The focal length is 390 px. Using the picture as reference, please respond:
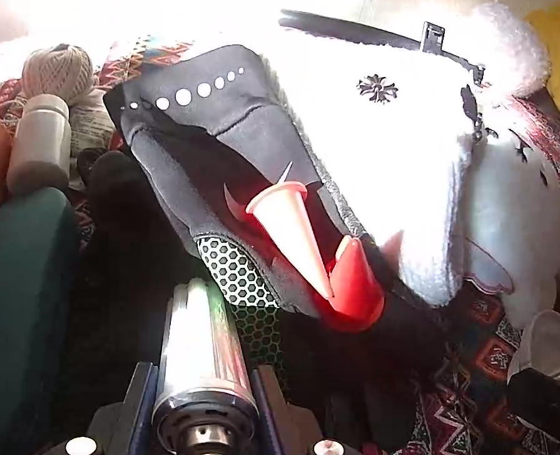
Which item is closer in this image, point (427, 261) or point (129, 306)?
point (427, 261)

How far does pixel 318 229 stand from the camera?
0.535 ft

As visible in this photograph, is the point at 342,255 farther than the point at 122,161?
No

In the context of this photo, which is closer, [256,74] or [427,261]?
[427,261]

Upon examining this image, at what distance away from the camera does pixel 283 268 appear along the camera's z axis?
0.481ft

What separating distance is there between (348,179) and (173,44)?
31.7 centimetres

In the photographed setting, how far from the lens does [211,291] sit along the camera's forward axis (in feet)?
0.484

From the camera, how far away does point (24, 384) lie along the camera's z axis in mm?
120

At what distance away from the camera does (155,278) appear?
18.4cm

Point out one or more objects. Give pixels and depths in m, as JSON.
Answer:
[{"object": "glove", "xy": [218, 164], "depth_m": 0.177}, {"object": "bulb", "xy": [203, 351], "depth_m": 0.106}, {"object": "green case", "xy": [0, 326], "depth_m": 0.133}]

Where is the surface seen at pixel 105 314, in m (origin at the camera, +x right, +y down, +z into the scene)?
(-0.084, 0.042, 0.170)

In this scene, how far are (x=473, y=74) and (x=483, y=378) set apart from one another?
17.28 inches

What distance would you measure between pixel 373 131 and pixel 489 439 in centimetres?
18.2

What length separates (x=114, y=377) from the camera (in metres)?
0.154

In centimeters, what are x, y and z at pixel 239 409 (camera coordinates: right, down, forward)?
(-0.9, 4.6, 8.9)

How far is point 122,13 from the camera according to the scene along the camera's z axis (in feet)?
1.599

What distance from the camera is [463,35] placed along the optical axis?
0.531 m

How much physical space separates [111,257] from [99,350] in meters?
0.050
